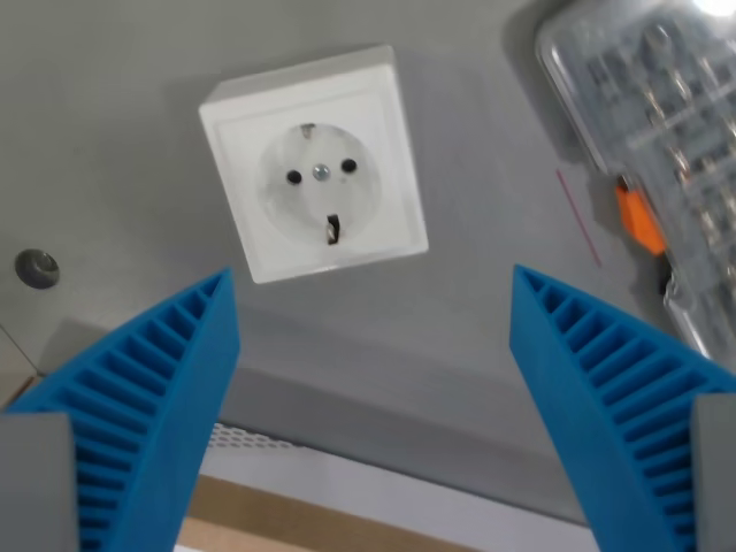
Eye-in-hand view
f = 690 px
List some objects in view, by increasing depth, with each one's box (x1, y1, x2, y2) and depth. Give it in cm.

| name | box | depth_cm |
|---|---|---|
| white power socket | [200, 46, 428, 283] | 23.3 |
| clear plastic organizer box | [537, 0, 736, 369] | 23.8 |

